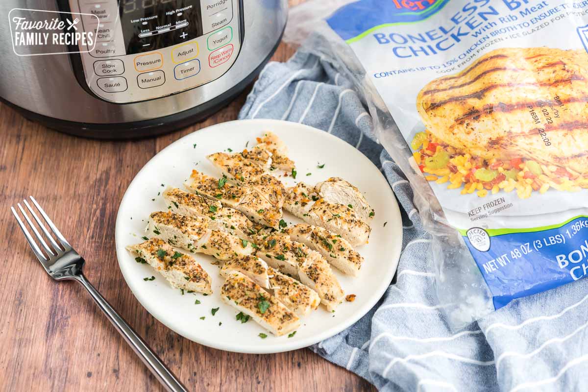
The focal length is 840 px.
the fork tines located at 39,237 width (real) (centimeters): 2.3
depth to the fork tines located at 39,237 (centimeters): 63.2
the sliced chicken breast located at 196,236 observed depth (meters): 0.613
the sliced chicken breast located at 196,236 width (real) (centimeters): 2.6
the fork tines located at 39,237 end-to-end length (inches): 1.9
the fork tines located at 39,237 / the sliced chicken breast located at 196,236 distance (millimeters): 122
